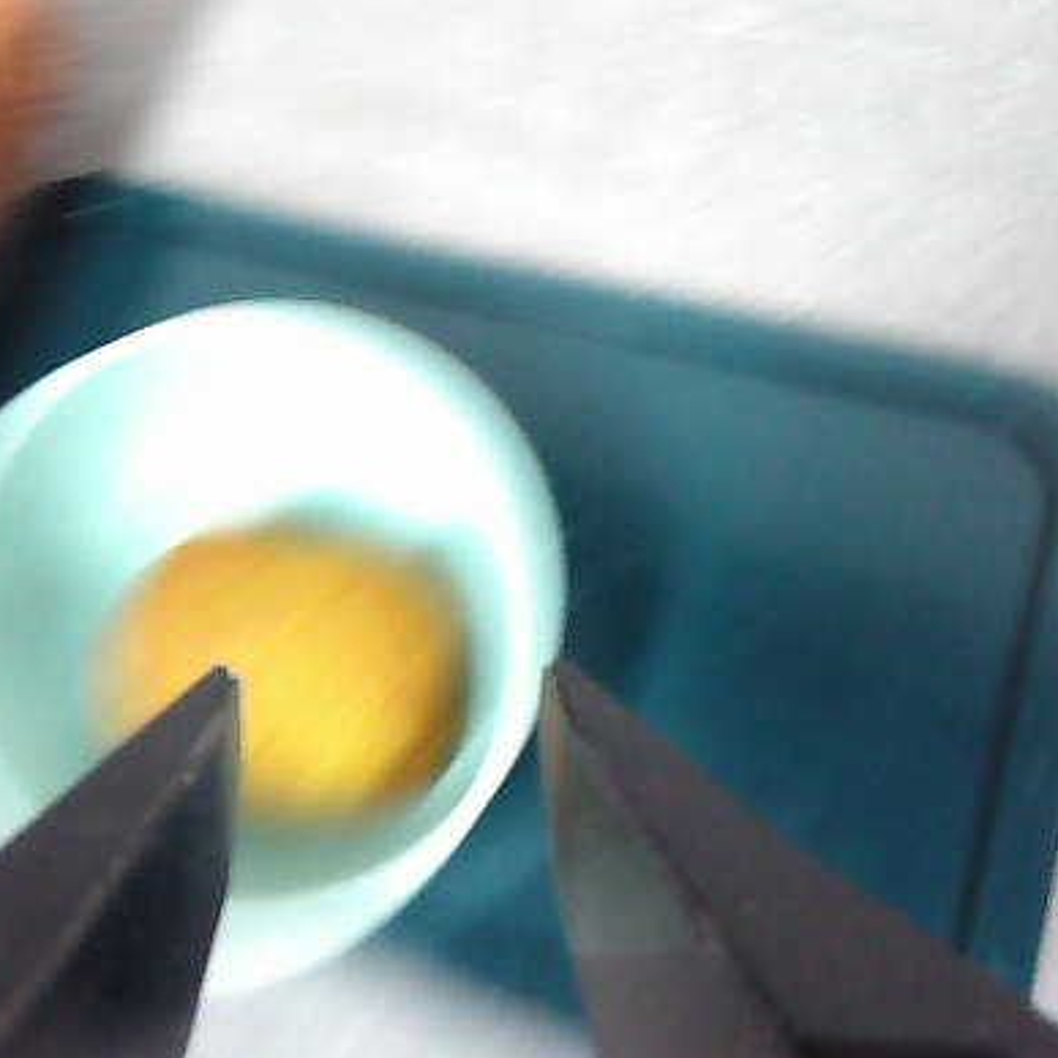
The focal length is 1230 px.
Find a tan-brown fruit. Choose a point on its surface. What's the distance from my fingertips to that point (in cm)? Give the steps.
Where the fingertips would meet: pixel (394, 705), depth ≈ 12.3 cm
Tan-brown fruit: pixel (287, 669), depth ≈ 23.0 cm
Forward = object depth - fingertip depth = 23.0 - 12.3 = 10.7 cm
Right of the fingertips ≈ -1.9 cm
Down from the fingertips ≈ 1.9 cm
Distance = sqrt(forward^2 + right^2 + down^2) = sqrt(10.7^2 + (-1.9)^2 + 1.9^2) = 11.0 cm
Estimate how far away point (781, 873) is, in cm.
8.1
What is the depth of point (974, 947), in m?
0.223
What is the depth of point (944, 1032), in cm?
6.6
